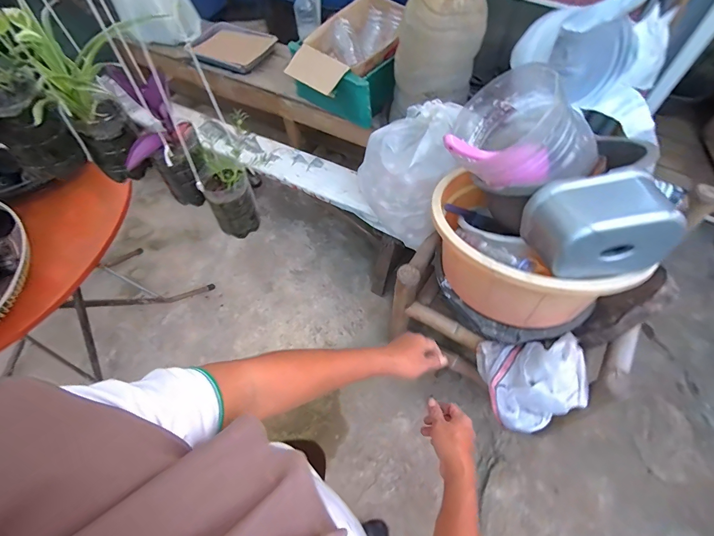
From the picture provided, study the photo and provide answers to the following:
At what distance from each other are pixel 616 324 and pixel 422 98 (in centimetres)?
86.3

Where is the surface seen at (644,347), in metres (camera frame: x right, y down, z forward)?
(1.159, 0.322, 1.399)

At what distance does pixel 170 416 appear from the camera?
25.6 cm

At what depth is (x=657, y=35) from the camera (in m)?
0.94

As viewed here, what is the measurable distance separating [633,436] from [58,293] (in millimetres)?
1860

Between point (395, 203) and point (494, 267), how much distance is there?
439mm

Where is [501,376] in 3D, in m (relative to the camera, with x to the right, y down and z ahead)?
(0.413, 0.311, 0.990)

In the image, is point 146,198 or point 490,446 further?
point 146,198

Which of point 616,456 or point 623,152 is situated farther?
point 616,456

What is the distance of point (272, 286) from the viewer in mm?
1569

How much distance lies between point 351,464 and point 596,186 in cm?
112.6

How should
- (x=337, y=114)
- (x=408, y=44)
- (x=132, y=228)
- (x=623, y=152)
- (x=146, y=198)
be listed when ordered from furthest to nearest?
(x=146, y=198) > (x=132, y=228) > (x=337, y=114) > (x=408, y=44) > (x=623, y=152)

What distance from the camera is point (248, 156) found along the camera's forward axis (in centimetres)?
141.9

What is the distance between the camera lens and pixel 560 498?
1189 millimetres

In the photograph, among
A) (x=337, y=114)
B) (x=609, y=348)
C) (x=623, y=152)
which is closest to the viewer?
(x=623, y=152)

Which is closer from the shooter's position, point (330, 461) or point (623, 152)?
point (623, 152)

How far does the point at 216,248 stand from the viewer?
171.1 centimetres

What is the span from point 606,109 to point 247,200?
971 millimetres

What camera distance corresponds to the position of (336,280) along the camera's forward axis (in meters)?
1.58

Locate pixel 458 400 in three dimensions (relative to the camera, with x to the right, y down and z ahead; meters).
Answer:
(0.394, 0.514, 1.342)

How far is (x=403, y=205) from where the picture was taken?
1061 mm

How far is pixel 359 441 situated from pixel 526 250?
0.91 m

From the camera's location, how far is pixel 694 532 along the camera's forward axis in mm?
1113
